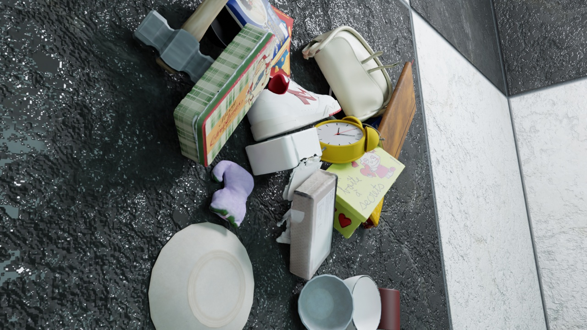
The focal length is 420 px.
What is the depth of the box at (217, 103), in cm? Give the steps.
Edges: (269, 31), (182, 154)
Physical size ≈ 22.3 cm
Size in the image = √((269 - 182)² + (154 - 31)²) = 151 px
Distance from the camera = focal length × physical size / size in the image = 420 × 22.3 / 151 = 62.0 cm
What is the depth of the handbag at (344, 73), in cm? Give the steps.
Edges: (324, 33), (382, 113)
Physical size ≈ 21.9 cm
Size in the image = √((382 - 324)² + (113 - 33)²) = 99 px
Distance from the camera = focal length × physical size / size in the image = 420 × 21.9 / 99 = 92.9 cm
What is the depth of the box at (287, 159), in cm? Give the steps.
Edges: (252, 173), (322, 153)
Physical size ≈ 12.6 cm
Size in the image = √((322 - 252)² + (173 - 153)²) = 73 px
Distance from the camera = focal length × physical size / size in the image = 420 × 12.6 / 73 = 72.5 cm
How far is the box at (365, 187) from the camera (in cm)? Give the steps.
Edges: (391, 155), (334, 228)
Physical size ≈ 19.0 cm
Size in the image = √((391 - 334)² + (228 - 155)²) = 93 px
Distance from the camera = focal length × physical size / size in the image = 420 × 19.0 / 93 = 85.8 cm
